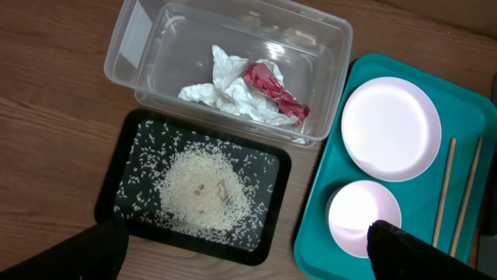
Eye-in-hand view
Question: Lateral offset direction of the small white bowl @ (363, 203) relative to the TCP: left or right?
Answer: right

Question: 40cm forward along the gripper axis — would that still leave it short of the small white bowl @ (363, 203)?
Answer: No.

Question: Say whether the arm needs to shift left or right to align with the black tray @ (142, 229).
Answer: left

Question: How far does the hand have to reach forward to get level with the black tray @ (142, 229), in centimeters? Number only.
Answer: 23.0

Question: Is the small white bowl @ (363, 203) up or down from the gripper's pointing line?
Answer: down

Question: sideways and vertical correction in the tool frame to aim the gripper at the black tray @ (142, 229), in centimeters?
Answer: left 17.3; down 23.6

